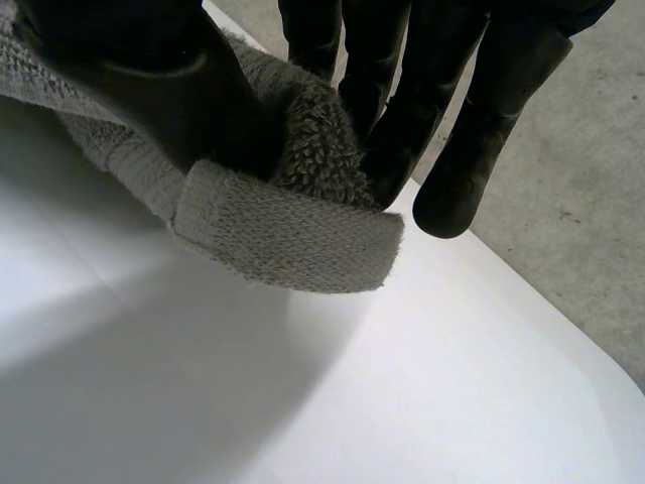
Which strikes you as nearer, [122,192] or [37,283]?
[37,283]

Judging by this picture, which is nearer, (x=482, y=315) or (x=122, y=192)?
(x=122, y=192)

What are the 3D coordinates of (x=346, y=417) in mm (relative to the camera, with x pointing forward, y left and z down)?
(181, -12, 82)

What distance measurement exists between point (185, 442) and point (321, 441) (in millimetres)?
58

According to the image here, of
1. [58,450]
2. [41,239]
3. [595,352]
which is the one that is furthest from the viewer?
[595,352]

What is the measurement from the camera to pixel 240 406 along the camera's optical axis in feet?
0.507

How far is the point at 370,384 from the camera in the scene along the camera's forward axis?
0.209 m

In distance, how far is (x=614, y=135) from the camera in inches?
20.21

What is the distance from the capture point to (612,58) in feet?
1.624

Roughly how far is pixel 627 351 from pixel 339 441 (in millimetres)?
593

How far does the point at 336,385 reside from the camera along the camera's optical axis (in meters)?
0.193

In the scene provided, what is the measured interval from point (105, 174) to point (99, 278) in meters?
0.076

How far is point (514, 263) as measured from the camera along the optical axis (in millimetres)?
601

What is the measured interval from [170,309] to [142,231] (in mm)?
49

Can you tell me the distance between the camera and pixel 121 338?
0.147 metres

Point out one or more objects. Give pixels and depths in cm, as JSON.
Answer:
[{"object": "table", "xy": [302, 413], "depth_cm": 16.9}]

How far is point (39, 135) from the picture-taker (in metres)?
0.204

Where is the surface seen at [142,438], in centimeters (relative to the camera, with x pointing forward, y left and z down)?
(12.5, 5.6, 6.3)
